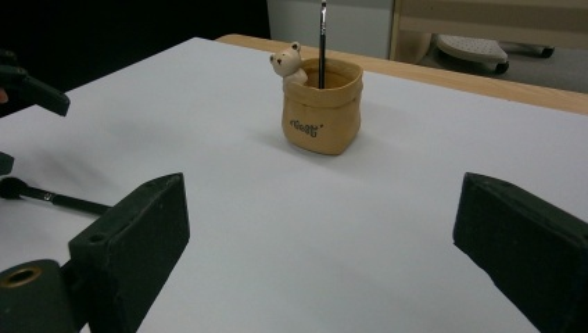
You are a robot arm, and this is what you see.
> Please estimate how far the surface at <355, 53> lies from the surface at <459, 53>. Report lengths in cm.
approximately 60.7 cm
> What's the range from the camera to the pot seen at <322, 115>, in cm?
approximately 28.2 cm
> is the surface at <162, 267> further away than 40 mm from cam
yes
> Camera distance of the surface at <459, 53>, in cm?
approximately 165.7 cm
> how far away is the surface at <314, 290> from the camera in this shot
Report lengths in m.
approximately 0.208 m
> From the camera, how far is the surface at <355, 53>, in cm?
approximately 155.9 cm
